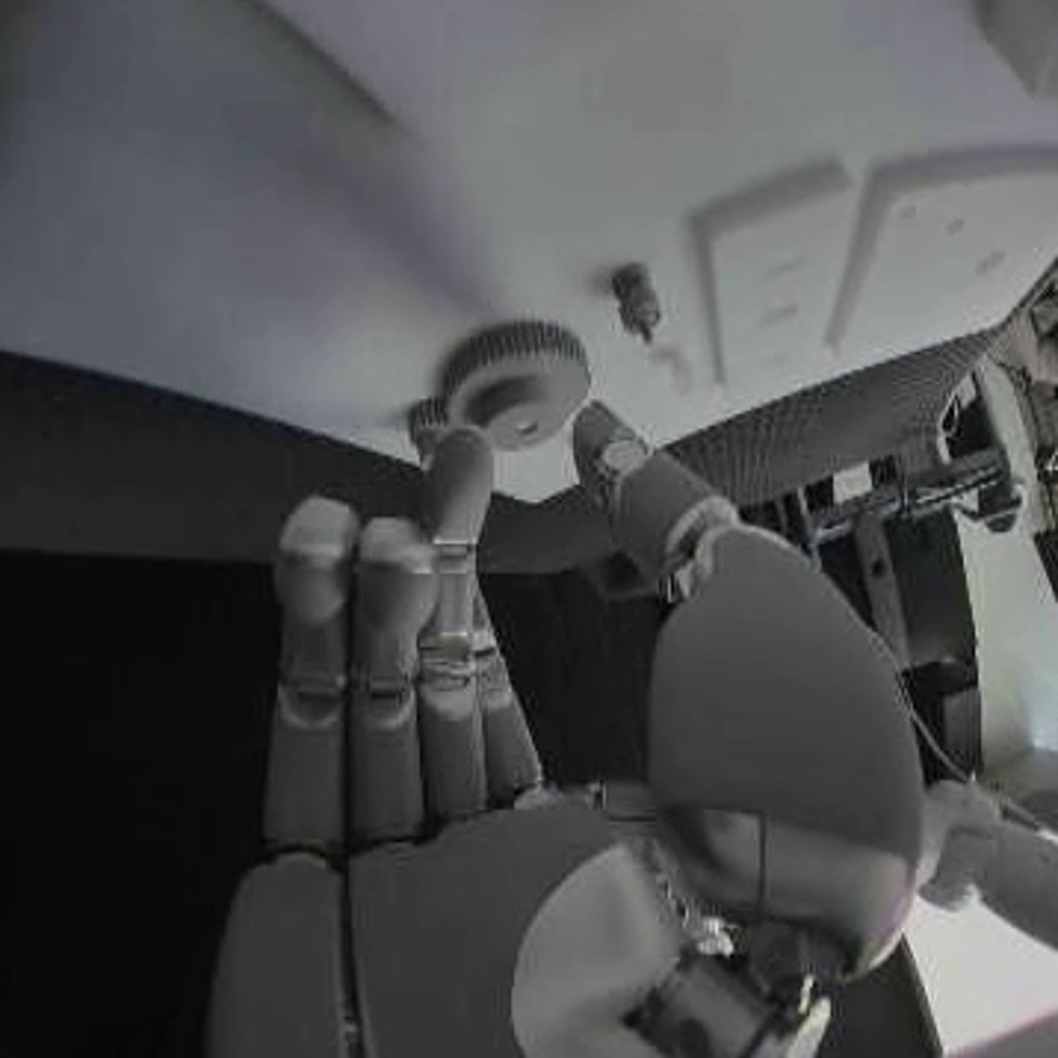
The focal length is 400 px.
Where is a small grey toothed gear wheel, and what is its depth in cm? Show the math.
Pixel: (518, 382)
Opposite edges: (444, 385), (589, 385)
Size in the image = 589 − 444 = 145 px
True size ≈ 5.5 cm
Depth = focal length × true size ÷ size in the image = 400 × 5.5 ÷ 145 = 15.2 cm
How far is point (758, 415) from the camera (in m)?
0.258
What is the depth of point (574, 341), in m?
0.140
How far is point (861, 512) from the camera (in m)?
0.831
